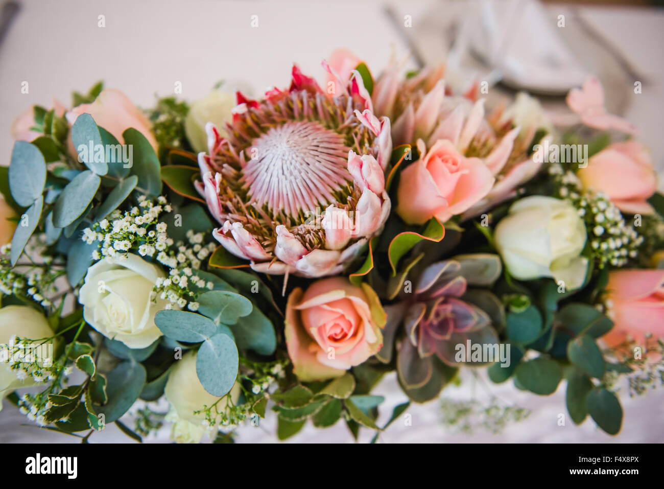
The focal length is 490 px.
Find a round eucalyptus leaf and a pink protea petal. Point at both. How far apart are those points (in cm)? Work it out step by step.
Round eucalyptus leaf: pixel (25, 229), depth: about 31.2 cm
Pink protea petal: pixel (429, 110), depth: about 33.9 cm
Difference in the image plane: about 27.3 cm
Depth difference = 33.9 - 31.2 = 2.7 cm
Straight-line distance = sqrt(difference in the image plane^2 + depth difference^2) = sqrt(27.3^2 + 2.7^2) = 27.4 cm
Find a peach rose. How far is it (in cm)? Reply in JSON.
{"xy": [332, 327], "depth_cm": 30.7}
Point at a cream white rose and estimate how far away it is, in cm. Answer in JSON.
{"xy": [123, 300], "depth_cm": 28.7}
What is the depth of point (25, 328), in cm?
30.3
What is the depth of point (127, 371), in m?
0.325
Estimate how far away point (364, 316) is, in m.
0.303
